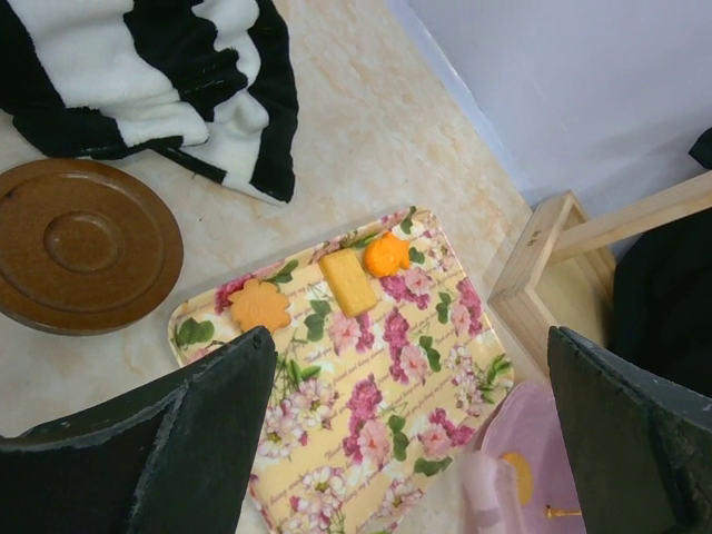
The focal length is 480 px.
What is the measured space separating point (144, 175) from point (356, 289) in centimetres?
17.9

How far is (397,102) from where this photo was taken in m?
0.56

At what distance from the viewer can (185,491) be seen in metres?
0.09

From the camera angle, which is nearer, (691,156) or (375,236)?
(375,236)

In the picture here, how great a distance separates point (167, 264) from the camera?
326 millimetres

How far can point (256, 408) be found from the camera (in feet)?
0.43

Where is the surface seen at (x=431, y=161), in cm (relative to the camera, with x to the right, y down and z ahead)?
(8.9, -12.4, 56.0)

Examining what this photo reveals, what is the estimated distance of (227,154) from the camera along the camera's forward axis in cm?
36.9

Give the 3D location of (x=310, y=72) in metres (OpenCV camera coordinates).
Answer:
(-0.044, -0.193, 0.486)

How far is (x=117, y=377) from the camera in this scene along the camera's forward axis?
29.7 cm

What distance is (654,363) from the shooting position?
0.61 metres

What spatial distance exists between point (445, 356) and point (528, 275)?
14.4 centimetres

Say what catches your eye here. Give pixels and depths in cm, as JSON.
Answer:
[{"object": "striped garment", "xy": [151, 78], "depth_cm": 31.8}, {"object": "worktop", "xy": [396, 122], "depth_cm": 54.3}]

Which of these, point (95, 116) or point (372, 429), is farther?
point (372, 429)

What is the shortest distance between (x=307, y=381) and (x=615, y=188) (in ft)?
1.71

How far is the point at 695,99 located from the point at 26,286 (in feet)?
2.19

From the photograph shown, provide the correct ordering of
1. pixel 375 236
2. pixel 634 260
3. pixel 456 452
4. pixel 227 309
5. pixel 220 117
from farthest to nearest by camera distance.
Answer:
pixel 634 260
pixel 375 236
pixel 456 452
pixel 220 117
pixel 227 309

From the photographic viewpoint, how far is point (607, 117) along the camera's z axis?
0.59 metres
